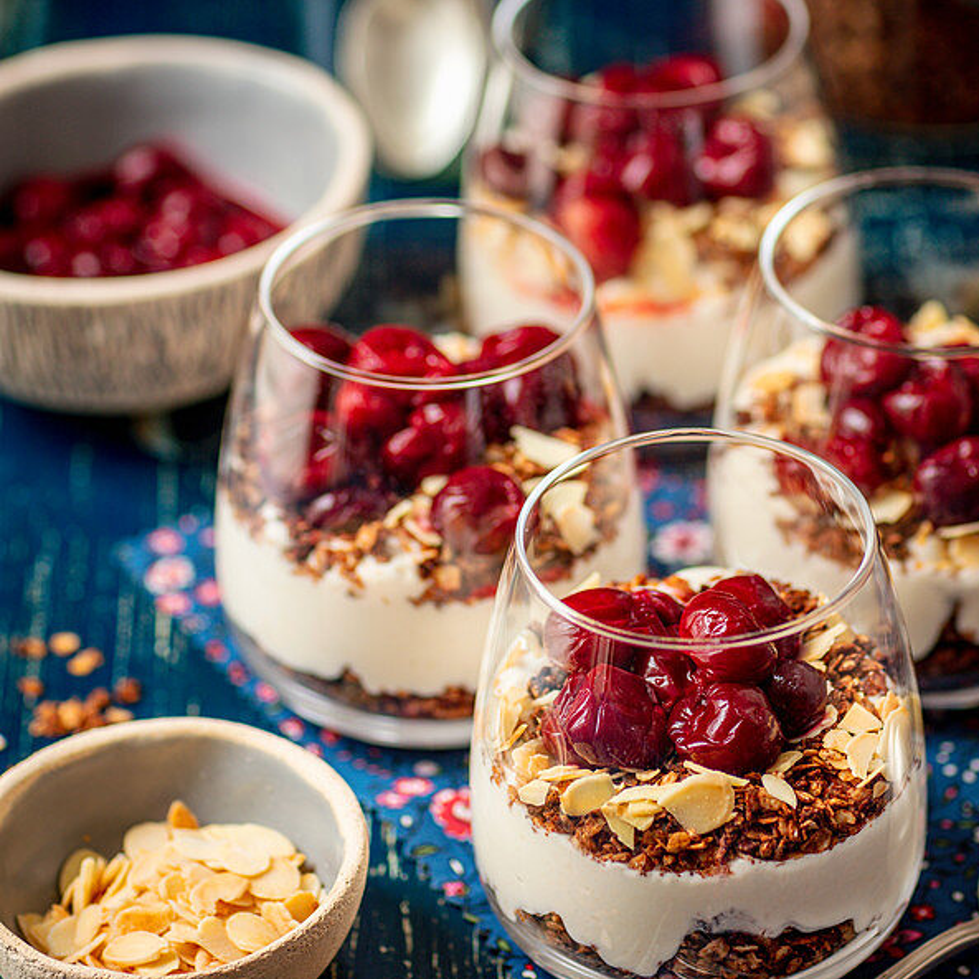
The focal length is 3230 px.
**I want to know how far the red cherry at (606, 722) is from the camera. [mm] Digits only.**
586

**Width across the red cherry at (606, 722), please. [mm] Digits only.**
22

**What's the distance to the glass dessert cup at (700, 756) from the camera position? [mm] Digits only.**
585

